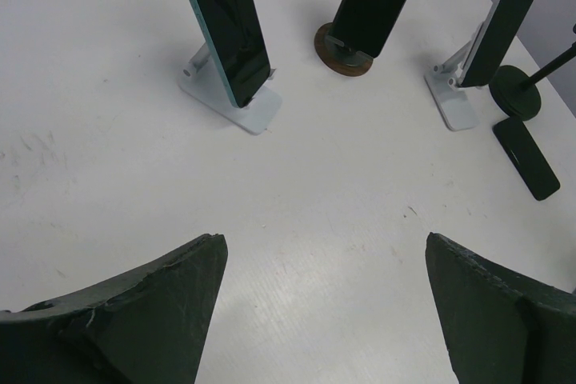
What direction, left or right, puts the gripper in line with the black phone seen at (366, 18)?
It's right for the black phone seen at (366, 18).
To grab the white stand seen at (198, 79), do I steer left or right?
For the white stand seen at (198, 79), it's left.
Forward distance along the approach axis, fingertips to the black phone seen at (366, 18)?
Estimated 36.7 cm.
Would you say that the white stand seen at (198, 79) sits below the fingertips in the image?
No.
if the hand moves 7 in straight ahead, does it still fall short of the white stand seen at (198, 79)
yes
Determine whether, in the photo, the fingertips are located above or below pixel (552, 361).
In the photo, the fingertips are above pixel (552, 361).
